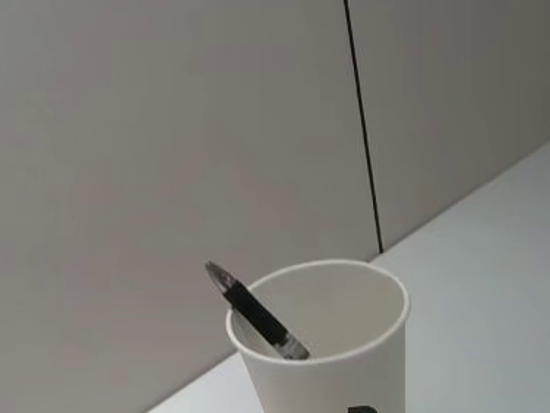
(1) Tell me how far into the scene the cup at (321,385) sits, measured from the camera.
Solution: Approx. 24.8 centimetres
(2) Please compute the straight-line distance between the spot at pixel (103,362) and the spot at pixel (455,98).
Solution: Approx. 42.0 centimetres
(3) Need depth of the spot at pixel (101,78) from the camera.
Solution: Approx. 34.8 centimetres
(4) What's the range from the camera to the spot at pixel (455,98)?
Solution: Approx. 59.5 centimetres
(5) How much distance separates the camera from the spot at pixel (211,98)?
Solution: Approx. 40.6 centimetres
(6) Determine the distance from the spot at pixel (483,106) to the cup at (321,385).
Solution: Approx. 46.2 centimetres
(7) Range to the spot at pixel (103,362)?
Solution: Approx. 37.9 centimetres
